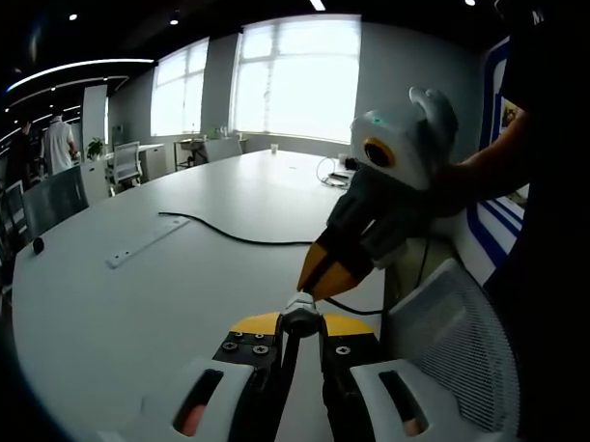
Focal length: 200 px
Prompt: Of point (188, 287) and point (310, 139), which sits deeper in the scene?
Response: point (310, 139)

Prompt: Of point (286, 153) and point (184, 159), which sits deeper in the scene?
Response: point (184, 159)

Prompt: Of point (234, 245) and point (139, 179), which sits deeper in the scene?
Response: point (139, 179)

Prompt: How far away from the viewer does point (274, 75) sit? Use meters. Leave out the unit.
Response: 2.28

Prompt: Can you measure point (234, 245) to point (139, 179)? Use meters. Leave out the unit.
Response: 3.48

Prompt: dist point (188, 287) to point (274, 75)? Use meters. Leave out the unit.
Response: 2.86

